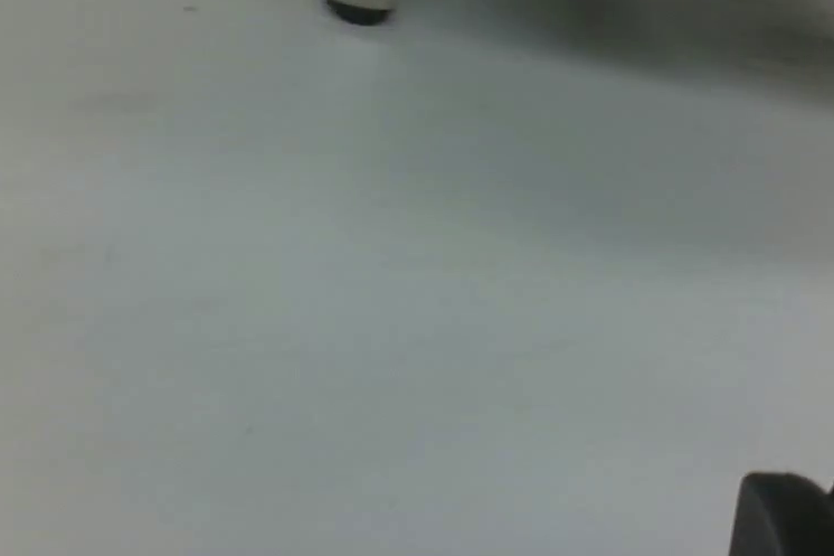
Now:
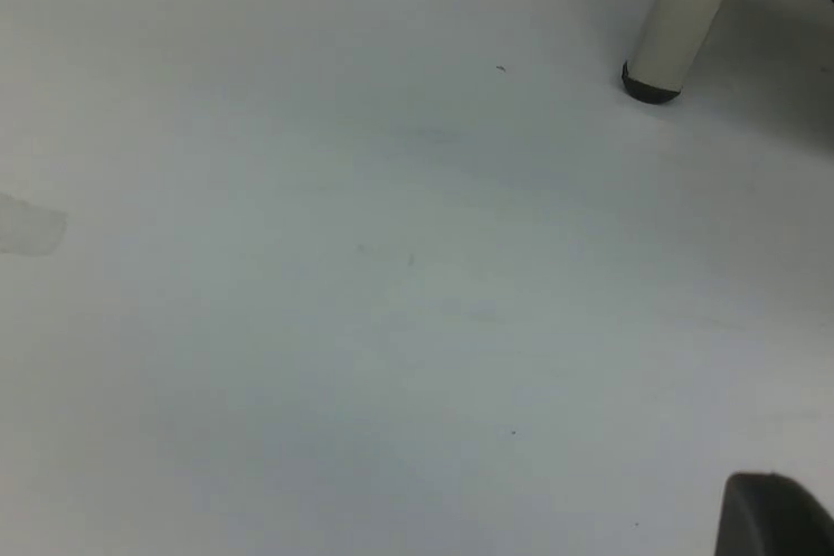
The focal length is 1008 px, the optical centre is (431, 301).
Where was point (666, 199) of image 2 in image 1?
[387, 133]
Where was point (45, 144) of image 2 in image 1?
out of view
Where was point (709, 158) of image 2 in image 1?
[431, 78]
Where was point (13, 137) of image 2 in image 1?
out of view
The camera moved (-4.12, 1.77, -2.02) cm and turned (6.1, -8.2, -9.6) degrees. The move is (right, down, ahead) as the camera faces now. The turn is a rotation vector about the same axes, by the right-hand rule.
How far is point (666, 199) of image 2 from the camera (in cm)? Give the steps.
In image 1: (387, 133)
Lens distortion: small
With the camera's turn undone = (387, 133) rotated by (-6.1, 8.2, 9.6) degrees = (550, 248)
Disparity in x = 550 - 666 = -116 px
Pixels from centre = 550 - 431 = 119 px
Depth = (focal length × move right - pixels from centre × move ahead) / disparity = (1008 × (-4.12) - 119 × (-2.02)) / (-116) = (-4152.96 - (-240.38)) / (-116) = -3912.58 / (-116) = 33.7 cm
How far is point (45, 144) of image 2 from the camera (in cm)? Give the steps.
In image 1: out of view, so can't triangulate
Depth ≈ 28.9 cm
